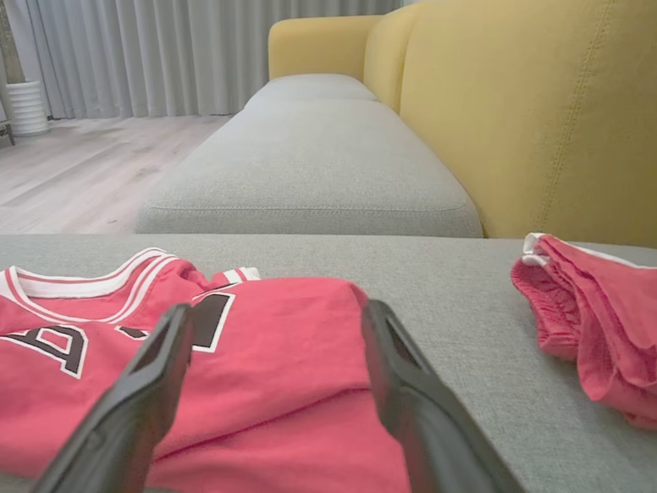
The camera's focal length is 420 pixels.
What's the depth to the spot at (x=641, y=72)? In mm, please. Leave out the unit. 516
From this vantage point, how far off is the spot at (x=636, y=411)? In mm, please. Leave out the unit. 207
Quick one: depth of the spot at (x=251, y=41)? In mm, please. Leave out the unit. 3503
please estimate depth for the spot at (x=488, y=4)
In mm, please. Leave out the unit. 809
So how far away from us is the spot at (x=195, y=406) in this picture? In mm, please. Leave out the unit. 170
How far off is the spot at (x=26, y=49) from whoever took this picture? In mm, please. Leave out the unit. 3308
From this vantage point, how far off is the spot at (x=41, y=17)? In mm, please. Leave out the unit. 3364
